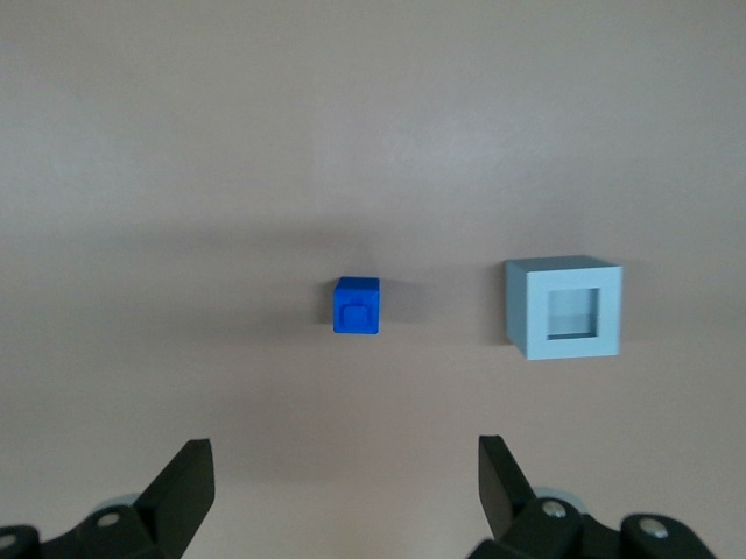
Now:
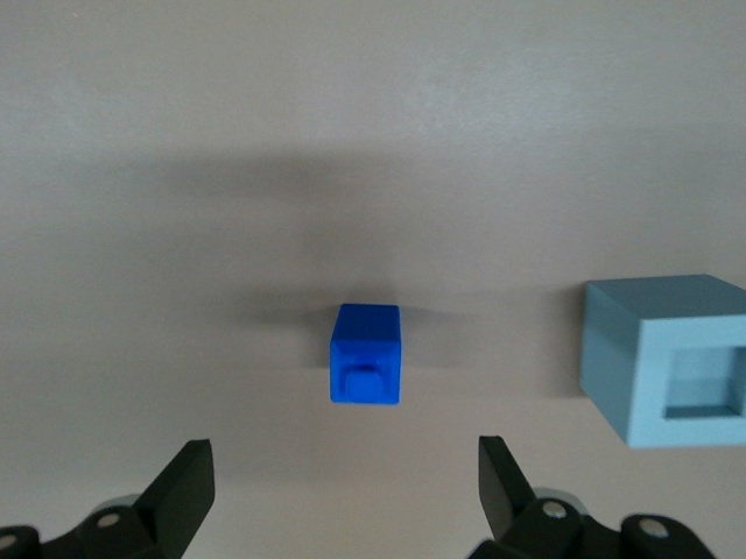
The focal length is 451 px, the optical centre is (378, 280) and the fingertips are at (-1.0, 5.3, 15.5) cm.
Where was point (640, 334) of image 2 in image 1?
[527, 282]
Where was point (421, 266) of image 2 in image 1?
[394, 250]
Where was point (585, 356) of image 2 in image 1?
[507, 314]
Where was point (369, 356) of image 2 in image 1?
[358, 299]
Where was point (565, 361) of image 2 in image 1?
[495, 318]
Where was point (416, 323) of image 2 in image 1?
[391, 290]
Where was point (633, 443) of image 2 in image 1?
[530, 357]
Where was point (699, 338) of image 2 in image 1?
[566, 283]
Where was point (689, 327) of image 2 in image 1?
[556, 276]
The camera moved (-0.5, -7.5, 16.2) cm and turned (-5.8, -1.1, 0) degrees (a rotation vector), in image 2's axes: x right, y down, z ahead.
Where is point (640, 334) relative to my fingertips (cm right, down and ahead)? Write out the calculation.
Match in image 1: (527, 282)
Lens distortion: small
Corrected for the turn = (527, 282) rotated by (5.8, 1.1, 0) degrees = (537, 236)
Disparity in x = 537 - 640 = -103 px
Pixels from centre = 537 - 378 = 159 px
Depth = (focal length · move right - pixels from centre · move ahead) / disparity = (451 · (-0.5) - 159 · 16.2) / (-103) = (-225.5 - 2575.8) / (-103) = -2801.3 / (-103) = 27.2 cm
Right of the camera ≈ 16.0 cm
Down from the camera ≈ 3.3 cm
From the fingertips = (right, down, depth) - fingertips = (16.0, 3.3, 27.2) - (-1.0, 5.3, 15.5) = (17.0, -2.0, 11.7) cm
Would the fingertips close on that exact spot? no
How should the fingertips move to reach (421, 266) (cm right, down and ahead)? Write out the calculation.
Match in image 1: (394, 250)
Lens distortion: small
Corrected for the turn = (394, 250) rotated by (5.8, 1.1, 0) degrees = (403, 204)
Disparity in y = 204 - 266 = -62 px
Pixels from centre = 204 - 280 = -76 px
Depth = (focal length · move down - pixels from centre · move ahead) / disparity = (451 · (-7.5) - (-76) · 16.2) / (-62) = (-3382.5 - (-1231.2)) / (-62) = -2151.3 / (-62) = 34.7 cm
Right of the camera = (x - centre x) · depth / focal length = (421 - 378) · 34.7 / 451 = 3.3 cm
Down from the camera = (y - centre y) · depth / focal length = (266 - 280) · 34.7 / 451 = -1.1 cm
From the fingertips = (right, down, depth) - fingertips = (3.3, -1.1, 34.7) - (-1.0, 5.3, 15.5) = (4.3, -6.4, 19.2) cm
Would the fingertips close on that exact spot? no
